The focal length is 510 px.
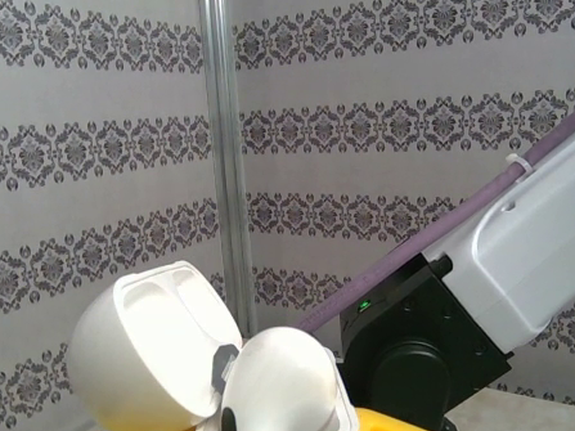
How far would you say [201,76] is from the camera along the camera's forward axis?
2.707 feet

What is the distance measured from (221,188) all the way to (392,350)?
2.248 ft

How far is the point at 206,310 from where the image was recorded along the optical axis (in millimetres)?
88

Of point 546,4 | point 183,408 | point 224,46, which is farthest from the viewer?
point 224,46

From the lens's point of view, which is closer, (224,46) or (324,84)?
(324,84)

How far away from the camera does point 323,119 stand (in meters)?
0.77

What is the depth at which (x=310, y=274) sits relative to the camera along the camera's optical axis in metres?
0.84

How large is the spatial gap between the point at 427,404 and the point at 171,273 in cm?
15.9

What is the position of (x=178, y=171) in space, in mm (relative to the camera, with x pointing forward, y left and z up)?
(788, 170, 67)

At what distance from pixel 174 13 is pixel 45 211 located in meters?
0.36

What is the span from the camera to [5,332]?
1.826 ft

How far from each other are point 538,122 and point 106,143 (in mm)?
547

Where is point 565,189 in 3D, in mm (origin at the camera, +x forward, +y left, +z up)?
(208, -114, 10)

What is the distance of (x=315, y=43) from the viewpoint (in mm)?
754

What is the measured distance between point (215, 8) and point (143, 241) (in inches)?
15.03

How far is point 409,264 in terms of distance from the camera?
24.7 centimetres

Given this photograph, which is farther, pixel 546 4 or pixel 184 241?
pixel 184 241

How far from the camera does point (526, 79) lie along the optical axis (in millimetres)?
623

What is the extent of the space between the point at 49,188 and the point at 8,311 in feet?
0.49

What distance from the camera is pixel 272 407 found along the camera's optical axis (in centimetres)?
6.3

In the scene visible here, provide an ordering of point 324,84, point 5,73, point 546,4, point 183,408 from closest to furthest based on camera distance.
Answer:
point 183,408 < point 5,73 < point 546,4 < point 324,84

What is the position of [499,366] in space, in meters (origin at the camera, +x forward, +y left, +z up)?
(0.216, -0.092, -0.065)

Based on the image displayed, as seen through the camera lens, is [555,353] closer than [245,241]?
Yes
